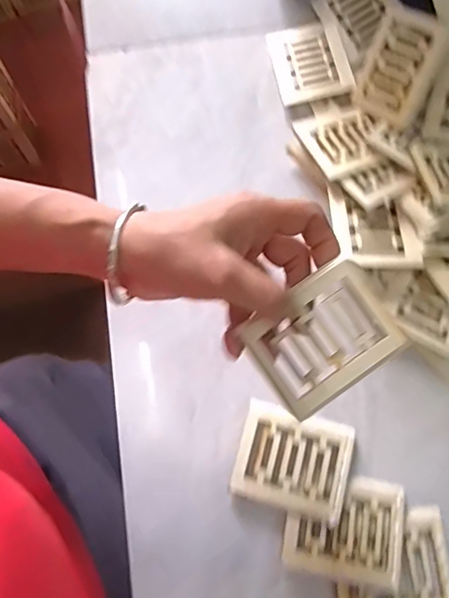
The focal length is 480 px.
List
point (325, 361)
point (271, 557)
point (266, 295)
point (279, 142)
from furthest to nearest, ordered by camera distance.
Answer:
point (279, 142) → point (271, 557) → point (325, 361) → point (266, 295)

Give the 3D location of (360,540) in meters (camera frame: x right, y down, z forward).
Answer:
(0.095, 0.168, 0.342)

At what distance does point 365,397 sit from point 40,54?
736 millimetres

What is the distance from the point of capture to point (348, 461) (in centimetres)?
35.8

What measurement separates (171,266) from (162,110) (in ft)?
0.833

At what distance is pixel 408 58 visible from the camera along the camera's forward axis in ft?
1.244

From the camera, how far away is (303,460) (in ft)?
1.168

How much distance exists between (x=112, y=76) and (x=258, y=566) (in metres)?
0.429

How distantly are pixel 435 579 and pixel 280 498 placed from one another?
11.8 centimetres

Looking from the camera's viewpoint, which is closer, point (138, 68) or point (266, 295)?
point (266, 295)

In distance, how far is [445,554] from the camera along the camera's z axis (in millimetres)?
343

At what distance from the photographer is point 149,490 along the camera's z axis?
35.5 cm

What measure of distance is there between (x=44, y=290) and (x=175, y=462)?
2.621 feet

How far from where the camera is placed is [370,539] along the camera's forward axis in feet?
1.123

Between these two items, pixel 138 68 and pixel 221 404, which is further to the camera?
pixel 138 68

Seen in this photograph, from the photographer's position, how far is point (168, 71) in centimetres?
45.3

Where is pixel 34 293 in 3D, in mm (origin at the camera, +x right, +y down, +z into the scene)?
(-419, -13, 1063)

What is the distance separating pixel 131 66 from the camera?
451mm

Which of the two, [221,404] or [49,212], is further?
[221,404]

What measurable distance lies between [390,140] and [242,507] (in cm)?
31.2

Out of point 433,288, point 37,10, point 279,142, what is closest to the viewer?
point 433,288

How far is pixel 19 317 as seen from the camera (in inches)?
42.01

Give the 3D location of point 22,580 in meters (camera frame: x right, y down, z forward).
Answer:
(-0.095, 0.132, 0.233)
